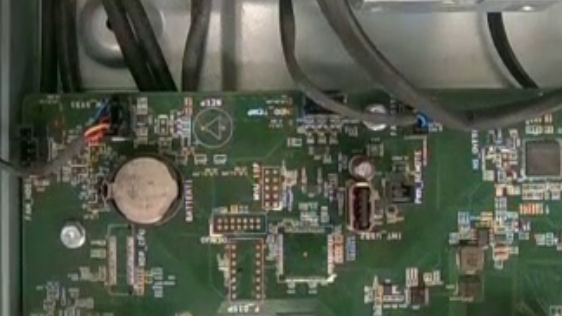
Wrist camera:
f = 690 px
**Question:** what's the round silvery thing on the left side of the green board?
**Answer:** it's a coin cell battery.

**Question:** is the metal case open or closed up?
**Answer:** open, with the board exposed

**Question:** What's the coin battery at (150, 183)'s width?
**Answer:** 2.2 centimeters, roughly.

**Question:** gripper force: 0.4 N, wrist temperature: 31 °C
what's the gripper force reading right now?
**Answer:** the gripper force is reading 0.4 N.

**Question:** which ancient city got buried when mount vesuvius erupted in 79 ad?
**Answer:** pompeii was buried by that eruption, along with nearby towns like herculaneum.

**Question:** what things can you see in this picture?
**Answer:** there's a green circuit board with a coin battery, chips, connectors and screws, plus some dark cables and a metal casing.

